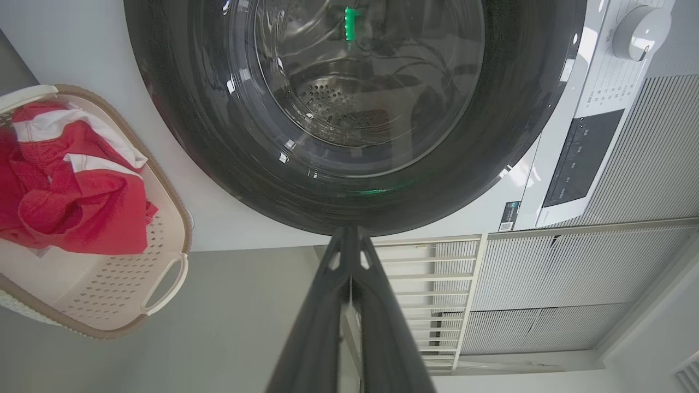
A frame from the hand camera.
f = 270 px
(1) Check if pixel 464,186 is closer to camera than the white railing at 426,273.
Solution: yes
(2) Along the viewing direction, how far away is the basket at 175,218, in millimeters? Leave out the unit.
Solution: 464
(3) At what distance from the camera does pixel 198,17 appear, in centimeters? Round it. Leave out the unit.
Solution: 30
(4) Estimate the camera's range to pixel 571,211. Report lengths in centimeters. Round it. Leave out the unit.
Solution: 46
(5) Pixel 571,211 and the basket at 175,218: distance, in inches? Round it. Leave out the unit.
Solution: 28
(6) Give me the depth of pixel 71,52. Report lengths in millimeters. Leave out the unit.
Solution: 356
